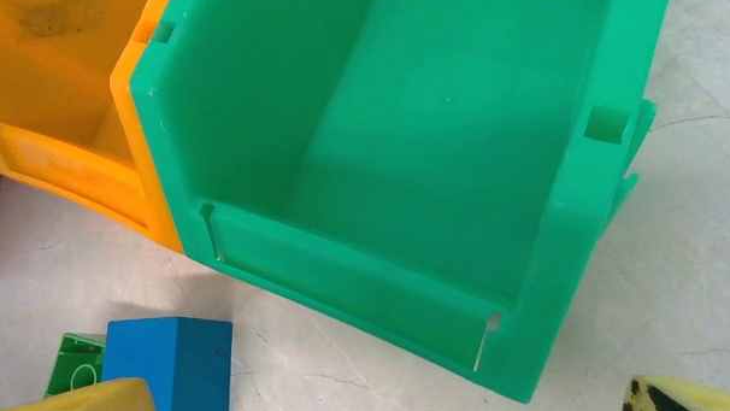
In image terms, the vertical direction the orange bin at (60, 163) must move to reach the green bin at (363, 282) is down.
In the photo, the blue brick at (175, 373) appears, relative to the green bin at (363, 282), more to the left.
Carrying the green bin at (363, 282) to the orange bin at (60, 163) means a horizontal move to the left in the frame.
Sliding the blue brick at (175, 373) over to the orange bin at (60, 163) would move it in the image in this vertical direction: up.
